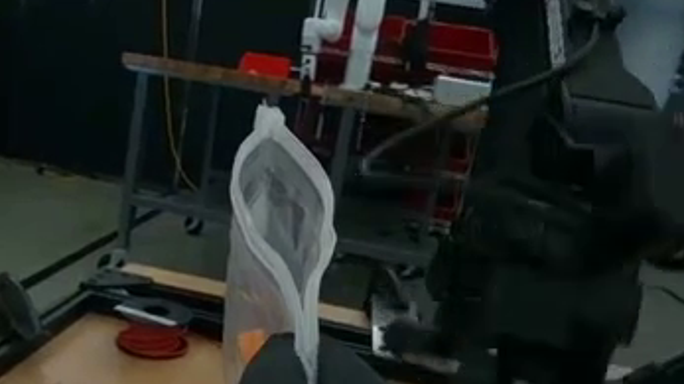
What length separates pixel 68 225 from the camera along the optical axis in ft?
10.965

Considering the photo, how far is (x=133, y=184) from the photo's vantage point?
2.742m

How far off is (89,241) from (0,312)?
283.4 cm

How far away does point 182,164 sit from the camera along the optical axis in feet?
11.906

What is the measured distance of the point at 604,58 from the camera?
46.3cm

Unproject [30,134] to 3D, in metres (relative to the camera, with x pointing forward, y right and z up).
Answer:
(4.315, -2.213, 0.416)

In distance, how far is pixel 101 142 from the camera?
431.0cm

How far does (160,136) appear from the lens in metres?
3.629

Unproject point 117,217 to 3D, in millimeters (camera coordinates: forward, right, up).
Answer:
(3668, -1344, -149)

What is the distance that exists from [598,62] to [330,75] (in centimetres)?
234.0

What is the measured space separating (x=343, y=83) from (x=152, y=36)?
6.908 ft

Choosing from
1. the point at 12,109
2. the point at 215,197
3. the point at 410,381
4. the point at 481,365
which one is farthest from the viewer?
the point at 12,109

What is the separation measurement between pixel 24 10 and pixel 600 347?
4.767 meters

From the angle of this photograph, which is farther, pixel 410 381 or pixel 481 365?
pixel 410 381

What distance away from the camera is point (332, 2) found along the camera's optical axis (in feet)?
8.490

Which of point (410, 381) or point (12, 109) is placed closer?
point (410, 381)

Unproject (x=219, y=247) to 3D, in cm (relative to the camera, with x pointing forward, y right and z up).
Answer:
(342.4, -67.3, -30.2)

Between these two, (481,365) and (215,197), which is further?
(215,197)

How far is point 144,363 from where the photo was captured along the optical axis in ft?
1.681

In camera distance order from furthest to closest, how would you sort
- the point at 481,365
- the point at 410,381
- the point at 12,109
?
the point at 12,109
the point at 410,381
the point at 481,365

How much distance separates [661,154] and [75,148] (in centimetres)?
448.8

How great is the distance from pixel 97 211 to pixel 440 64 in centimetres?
217.8

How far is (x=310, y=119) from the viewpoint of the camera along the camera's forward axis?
2.968 meters
